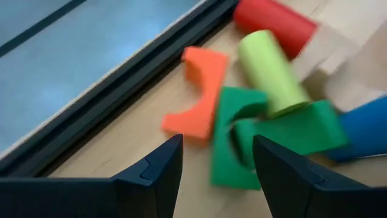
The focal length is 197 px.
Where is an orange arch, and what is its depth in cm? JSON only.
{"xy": [211, 97], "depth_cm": 12.0}
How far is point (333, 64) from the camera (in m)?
0.129
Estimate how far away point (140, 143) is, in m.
0.140
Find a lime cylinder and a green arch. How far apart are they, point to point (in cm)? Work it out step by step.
Lime cylinder: pixel (269, 70), depth: about 12.9 cm
Green arch: pixel (233, 136), depth: about 12.1 cm
Gap in the image plane: about 5.0 cm
Depth gap = 12.9 - 12.1 = 0.8 cm
Distance = sqrt(gap in the image plane^2 + depth gap^2) = sqrt(5.0^2 + 0.8^2) = 5.1 cm
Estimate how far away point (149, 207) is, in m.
0.055
